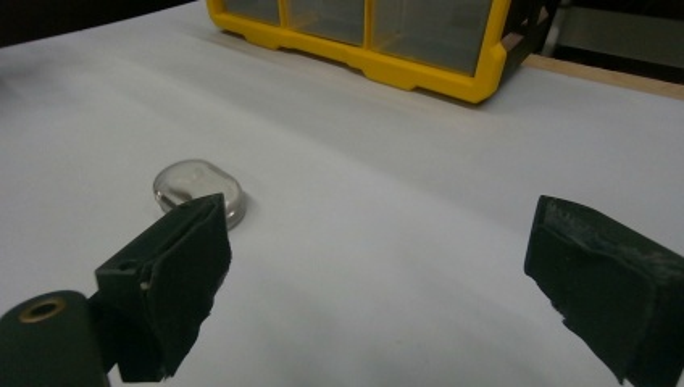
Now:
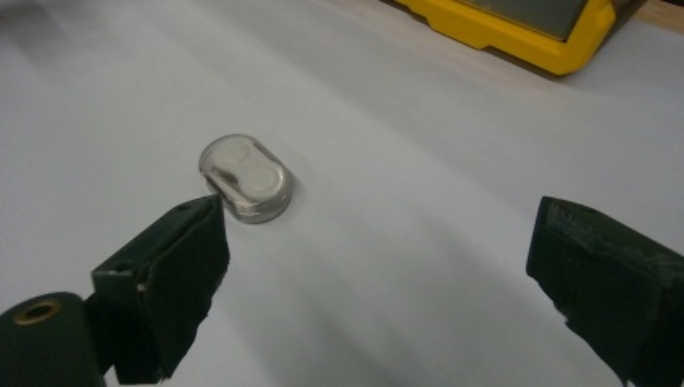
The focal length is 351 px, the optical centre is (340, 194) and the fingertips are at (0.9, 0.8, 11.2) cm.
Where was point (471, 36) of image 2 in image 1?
[400, 79]
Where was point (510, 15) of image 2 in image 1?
[429, 60]
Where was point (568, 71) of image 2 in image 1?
[482, 99]
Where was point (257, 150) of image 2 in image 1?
[211, 171]
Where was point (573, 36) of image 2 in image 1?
[478, 70]
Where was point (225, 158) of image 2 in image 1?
[179, 179]
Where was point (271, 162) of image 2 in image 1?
[225, 179]
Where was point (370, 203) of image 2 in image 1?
[322, 211]
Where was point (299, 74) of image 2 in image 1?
[249, 116]
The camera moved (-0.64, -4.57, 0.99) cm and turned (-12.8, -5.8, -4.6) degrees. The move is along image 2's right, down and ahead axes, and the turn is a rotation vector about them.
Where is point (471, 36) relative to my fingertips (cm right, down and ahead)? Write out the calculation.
In image 1: (400, 79)
Lens distortion: small
Without the rotation = (400, 79) rotated by (12.8, 5.8, 4.6) degrees = (460, -13)
Parallax in y = -13 - 36 = -49 px
Pixels from centre = -13 - 194 = -207 px
Depth = (focal length × move down - pixels from centre × move ahead) / parallax = (351 × (-4.57) - (-207) × 0.99) / (-49) = (-1604.07 - (-204.93)) / (-49) = -1399.14 / (-49) = 28.6 cm
Right of the camera ≈ 10.8 cm
Down from the camera ≈ -13.0 cm
From the fingertips = (right, down, depth) - fingertips = (10.8, -13.0, 28.6) - (0.9, 0.8, 11.2) = (9.9, -13.8, 17.4) cm
Between the fingers? no
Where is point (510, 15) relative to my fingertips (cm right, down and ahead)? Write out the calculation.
In image 1: (429, 60)
Lens distortion: small
Without the rotation = (429, 60) rotated by (12.8, 5.8, 4.6) degrees = (498, -36)
Parallax in y = -36 - 15 = -51 px
Pixels from centre = -36 - 194 = -230 px
Depth = (focal length × move down - pixels from centre × move ahead) / parallax = (351 × (-4.57) - (-230) × 0.99) / (-51) = (-1604.07 - (-227.7)) / (-51) = -1376.37 / (-51) = 27.0 cm
Right of the camera ≈ 13.2 cm
Down from the camera ≈ -14.0 cm
From the fingertips = (right, down, depth) - fingertips = (13.2, -14.0, 27.0) - (0.9, 0.8, 11.2) = (12.3, -14.8, 15.8) cm
Between the fingers? no
